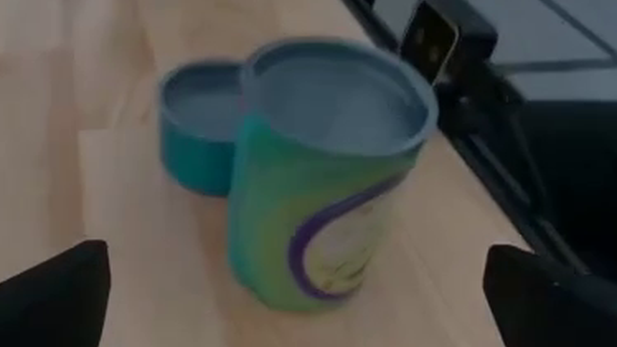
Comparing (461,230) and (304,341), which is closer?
(304,341)

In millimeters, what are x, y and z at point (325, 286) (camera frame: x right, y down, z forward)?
(6, 42, 200)

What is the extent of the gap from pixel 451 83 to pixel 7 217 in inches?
9.07

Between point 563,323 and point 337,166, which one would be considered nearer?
point 563,323

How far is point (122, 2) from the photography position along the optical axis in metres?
0.349

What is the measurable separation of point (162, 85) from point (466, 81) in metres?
0.161

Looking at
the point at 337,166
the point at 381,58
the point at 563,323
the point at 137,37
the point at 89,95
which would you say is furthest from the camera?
the point at 137,37

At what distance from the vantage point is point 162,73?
30.0 centimetres

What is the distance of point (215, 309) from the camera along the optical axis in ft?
0.660

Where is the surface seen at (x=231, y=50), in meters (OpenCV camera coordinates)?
(-0.048, -0.076, 0.328)

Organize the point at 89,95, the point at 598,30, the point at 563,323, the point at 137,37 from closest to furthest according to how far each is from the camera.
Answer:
the point at 563,323
the point at 89,95
the point at 137,37
the point at 598,30

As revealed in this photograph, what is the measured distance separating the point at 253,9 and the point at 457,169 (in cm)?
18.2

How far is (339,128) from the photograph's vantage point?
17.4 cm

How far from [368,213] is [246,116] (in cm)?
5.1

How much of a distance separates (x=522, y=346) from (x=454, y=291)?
0.134 meters

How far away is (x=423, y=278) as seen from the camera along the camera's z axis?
232mm

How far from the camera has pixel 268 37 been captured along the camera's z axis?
34.7 cm

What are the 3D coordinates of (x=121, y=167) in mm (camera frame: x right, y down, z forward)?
(-88, -3, 243)

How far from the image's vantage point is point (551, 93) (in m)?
1.819

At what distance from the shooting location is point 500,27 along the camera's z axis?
209.6 cm

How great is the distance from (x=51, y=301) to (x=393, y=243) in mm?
182

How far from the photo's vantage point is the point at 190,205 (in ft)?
0.773

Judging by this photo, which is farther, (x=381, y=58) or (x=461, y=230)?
(x=461, y=230)
